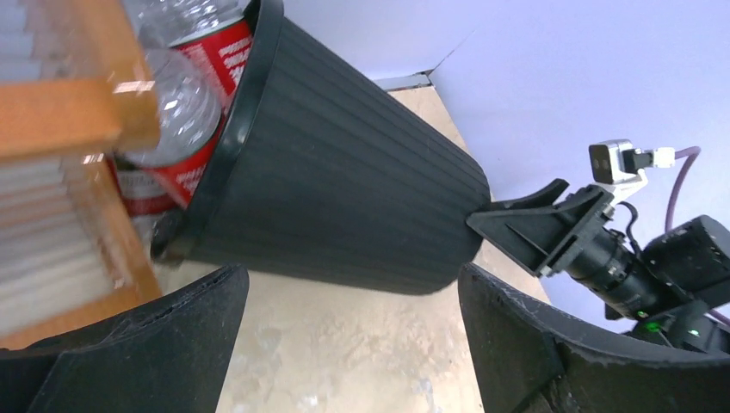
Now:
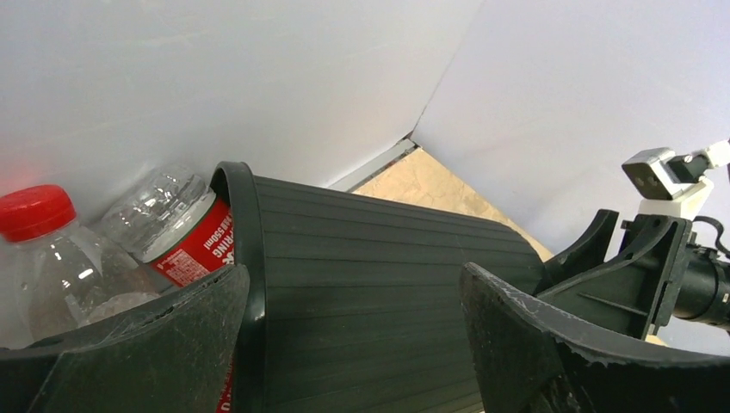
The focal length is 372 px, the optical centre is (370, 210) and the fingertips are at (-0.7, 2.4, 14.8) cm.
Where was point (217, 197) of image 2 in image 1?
[244, 18]
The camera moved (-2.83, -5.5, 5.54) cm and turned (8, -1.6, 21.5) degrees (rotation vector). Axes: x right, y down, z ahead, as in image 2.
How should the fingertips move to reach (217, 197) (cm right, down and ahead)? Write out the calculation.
Match in image 1: (244, 18)
Lens distortion: small
With the camera's turn undone = (244, 18) rotated by (-8, 1.6, -21.5) degrees = (213, 133)
Disparity in y = 133 − 197 = -64 px
Pixels from centre = 133 − 210 = -77 px
Depth = (focal length × move down − pixels from centre × move ahead) / disparity = (372 × (-5.5) − (-77) × 5.54) / (-64) = (-2046 − (-426.58)) / (-64) = -1619.42 / (-64) = 25.3 cm
Right of the camera = (x − centre x) × depth / focal length = (217 − 370) × 25.3 / 372 = -10.4 cm
Down from the camera = (y − centre y) × depth / focal length = (197 − 210) × 25.3 / 372 = -0.9 cm
From the fingertips = (right, down, depth) − fingertips = (-10.4, -0.9, 25.3) − (-0.7, 2.4, 14.8) = (-9.7, -3.3, 10.5) cm
Between the fingers? no
